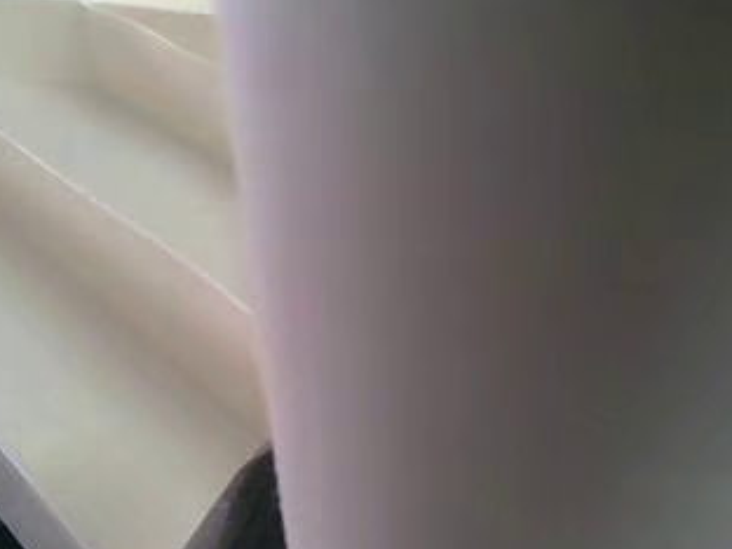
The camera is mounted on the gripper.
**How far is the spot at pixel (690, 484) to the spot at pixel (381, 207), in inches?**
~1 inch

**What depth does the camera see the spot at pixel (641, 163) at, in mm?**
~45 millimeters

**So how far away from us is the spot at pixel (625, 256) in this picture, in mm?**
~47 millimeters

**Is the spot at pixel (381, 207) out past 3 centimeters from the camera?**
yes

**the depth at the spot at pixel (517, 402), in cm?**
~5 centimeters

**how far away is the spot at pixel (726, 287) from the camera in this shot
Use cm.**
~5 centimeters

